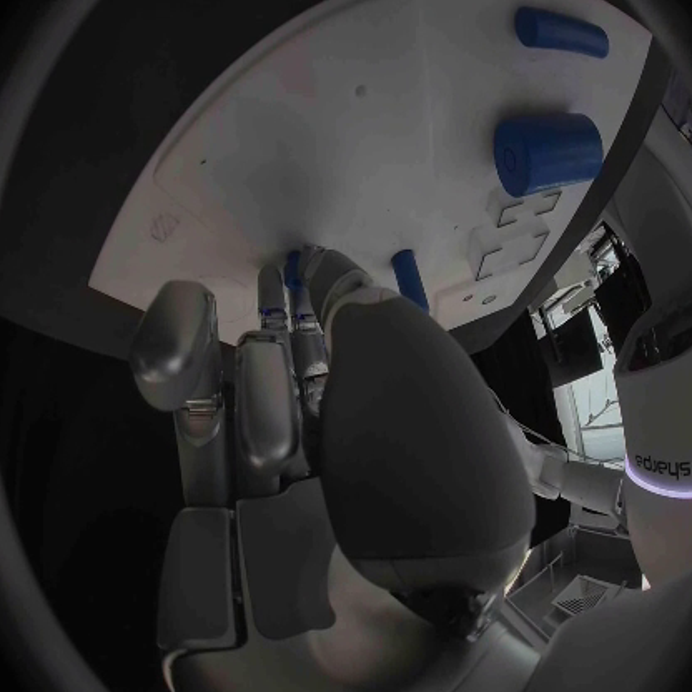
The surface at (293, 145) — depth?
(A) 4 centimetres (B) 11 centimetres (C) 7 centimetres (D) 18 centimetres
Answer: (C)
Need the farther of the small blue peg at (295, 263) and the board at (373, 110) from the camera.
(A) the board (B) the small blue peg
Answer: (B)
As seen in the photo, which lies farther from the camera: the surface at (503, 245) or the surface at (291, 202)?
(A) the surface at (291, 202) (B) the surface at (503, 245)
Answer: (B)
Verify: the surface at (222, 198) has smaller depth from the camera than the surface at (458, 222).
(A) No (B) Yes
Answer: (B)
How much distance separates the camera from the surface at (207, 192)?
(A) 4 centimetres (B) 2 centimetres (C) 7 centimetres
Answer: (C)
